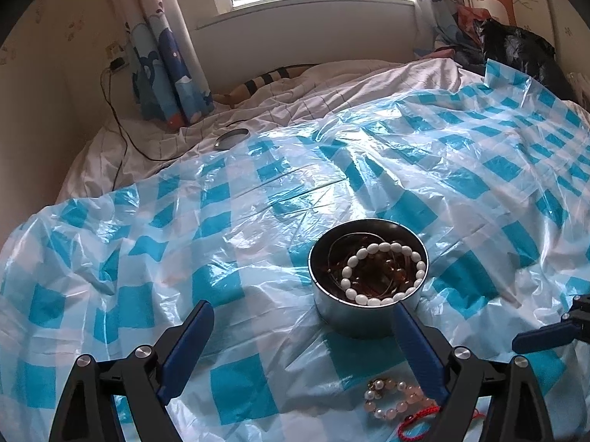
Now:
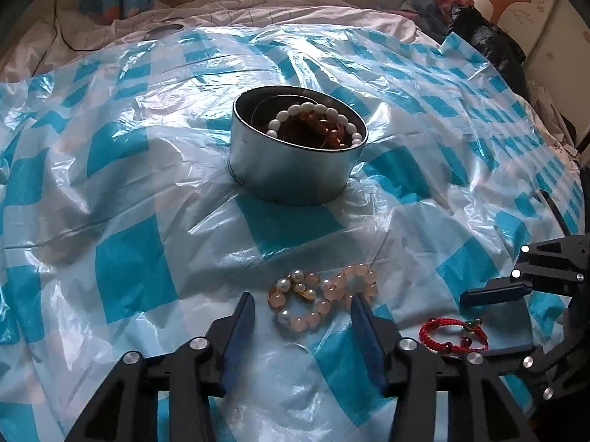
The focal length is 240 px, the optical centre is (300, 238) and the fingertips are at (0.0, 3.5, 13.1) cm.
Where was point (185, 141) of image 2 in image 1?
[275, 287]
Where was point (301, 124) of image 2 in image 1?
[370, 262]
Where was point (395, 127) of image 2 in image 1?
[460, 229]
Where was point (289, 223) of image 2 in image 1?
[366, 356]
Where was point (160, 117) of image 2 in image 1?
[249, 257]
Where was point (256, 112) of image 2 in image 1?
[331, 253]
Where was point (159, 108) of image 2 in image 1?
[246, 247]
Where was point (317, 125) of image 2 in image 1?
[384, 266]
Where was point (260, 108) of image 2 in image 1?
[334, 247]
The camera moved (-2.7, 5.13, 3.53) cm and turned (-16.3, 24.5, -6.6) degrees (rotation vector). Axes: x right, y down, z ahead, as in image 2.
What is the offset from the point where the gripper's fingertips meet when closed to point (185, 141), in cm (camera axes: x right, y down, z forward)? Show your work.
Match in image 1: (275, 287)
Lens distortion: too large to triangulate
Estimated depth: about 16.0 cm
Right of the camera: about -8.9 cm
Down from the camera: about -7.5 cm
Offset = (right, down, depth) - fingertips = (-8.9, -7.5, 16.0) - (0.0, 3.5, 13.1) = (-8.9, -11.0, 2.9) cm
Would the fingertips close on that exact spot? no
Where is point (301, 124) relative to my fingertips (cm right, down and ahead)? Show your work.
Match in image 1: (370, 262)
Lens distortion: too large to triangulate
Estimated depth: about 15.9 cm
Right of the camera: about 0.0 cm
Down from the camera: about -8.2 cm
Offset = (right, down, depth) - fingertips = (0.0, -8.2, 15.9) - (0.0, 3.5, 13.1) = (0.0, -11.7, 2.8) cm
Would the fingertips close on that exact spot? no
